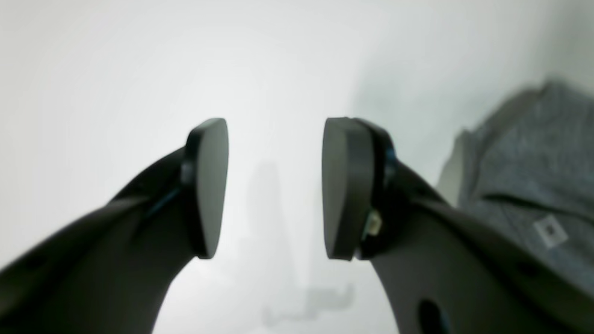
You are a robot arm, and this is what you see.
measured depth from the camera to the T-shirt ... 20.5 cm
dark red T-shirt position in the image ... can't see any dark red T-shirt
